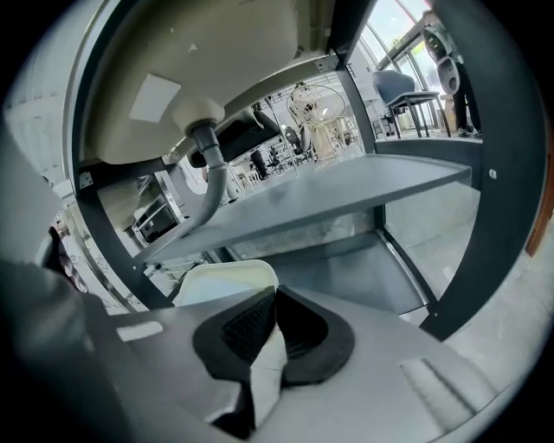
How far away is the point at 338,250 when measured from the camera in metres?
0.395

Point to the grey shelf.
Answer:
(346,195)

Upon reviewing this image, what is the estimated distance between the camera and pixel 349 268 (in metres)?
0.314

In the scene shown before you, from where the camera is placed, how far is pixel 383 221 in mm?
337

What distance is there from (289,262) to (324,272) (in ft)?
0.456

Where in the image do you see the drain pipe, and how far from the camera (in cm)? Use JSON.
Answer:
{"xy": [211, 182], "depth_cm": 21.6}

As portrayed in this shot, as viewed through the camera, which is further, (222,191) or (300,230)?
(300,230)

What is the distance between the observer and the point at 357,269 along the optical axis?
0.298 metres

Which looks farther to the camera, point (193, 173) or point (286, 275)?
point (193, 173)

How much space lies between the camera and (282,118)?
187.31 inches

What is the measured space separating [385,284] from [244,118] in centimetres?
72.3

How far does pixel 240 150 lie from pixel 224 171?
689 mm

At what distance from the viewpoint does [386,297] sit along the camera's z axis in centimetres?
20.2

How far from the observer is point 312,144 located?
6.882ft

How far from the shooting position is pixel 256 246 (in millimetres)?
548

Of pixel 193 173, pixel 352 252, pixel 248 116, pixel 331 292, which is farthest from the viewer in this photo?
pixel 193 173

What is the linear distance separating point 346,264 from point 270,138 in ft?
2.681

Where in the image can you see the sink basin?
(259, 52)

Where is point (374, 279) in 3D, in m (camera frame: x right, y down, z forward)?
(0.231, 0.142, 0.250)

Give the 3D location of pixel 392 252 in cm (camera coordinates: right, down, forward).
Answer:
(31.3, 8.6, 27.9)
